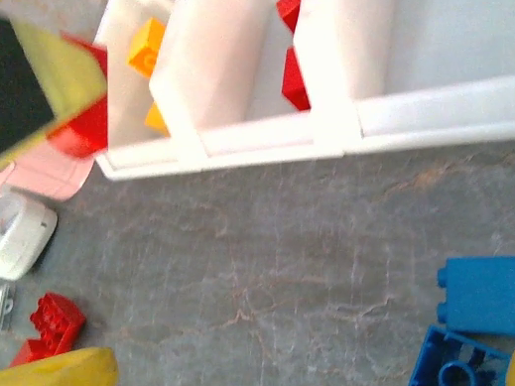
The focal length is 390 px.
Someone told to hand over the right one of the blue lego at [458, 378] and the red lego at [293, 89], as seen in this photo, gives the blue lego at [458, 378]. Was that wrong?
no
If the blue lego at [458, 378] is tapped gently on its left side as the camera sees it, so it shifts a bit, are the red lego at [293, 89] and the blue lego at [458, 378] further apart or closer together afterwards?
further apart
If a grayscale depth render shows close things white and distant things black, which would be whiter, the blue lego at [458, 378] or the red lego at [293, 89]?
the blue lego
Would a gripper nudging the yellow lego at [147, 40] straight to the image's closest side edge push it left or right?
left
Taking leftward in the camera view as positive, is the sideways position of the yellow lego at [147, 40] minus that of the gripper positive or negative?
positive
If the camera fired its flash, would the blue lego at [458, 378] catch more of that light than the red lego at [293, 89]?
yes
